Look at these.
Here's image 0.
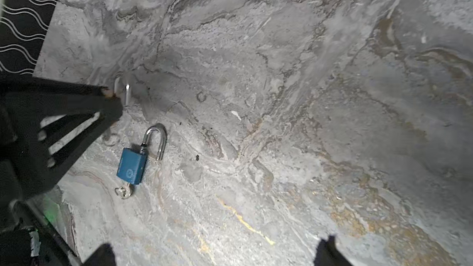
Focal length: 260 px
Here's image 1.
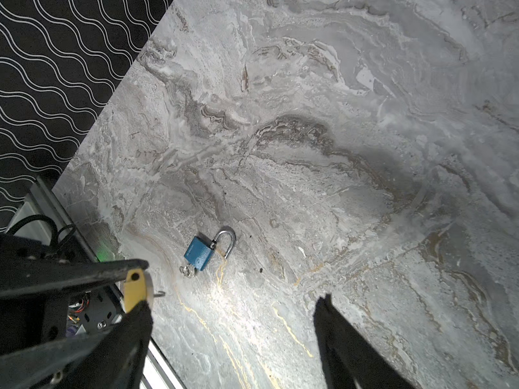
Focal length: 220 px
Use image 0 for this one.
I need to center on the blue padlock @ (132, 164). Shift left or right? Left
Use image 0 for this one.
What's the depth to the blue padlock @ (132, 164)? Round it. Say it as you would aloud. Thirty-two centimetres
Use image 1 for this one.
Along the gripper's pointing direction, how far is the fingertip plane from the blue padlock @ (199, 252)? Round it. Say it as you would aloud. Nineteen centimetres
